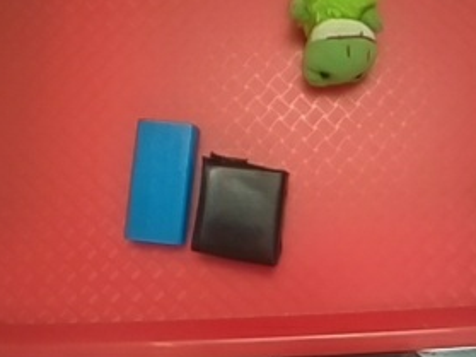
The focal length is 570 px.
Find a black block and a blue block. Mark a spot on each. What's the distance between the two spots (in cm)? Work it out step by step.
Black block: at (243, 209), depth ≈ 28.2 cm
Blue block: at (162, 180), depth ≈ 28.4 cm
Difference across the image ≈ 4.3 cm
Depth difference = 28.4 - 28.2 = 0.2 cm
Distance = sqrt(difference across the image^2 + depth difference^2) = sqrt(4.3^2 + 0.2^2) = 4.3 cm
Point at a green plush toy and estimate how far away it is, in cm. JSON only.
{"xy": [336, 4], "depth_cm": 27.3}
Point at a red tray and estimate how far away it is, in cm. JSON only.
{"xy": [12, 292], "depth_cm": 28.9}
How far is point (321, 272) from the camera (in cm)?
29.1
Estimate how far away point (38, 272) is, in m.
0.290
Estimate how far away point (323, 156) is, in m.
0.296
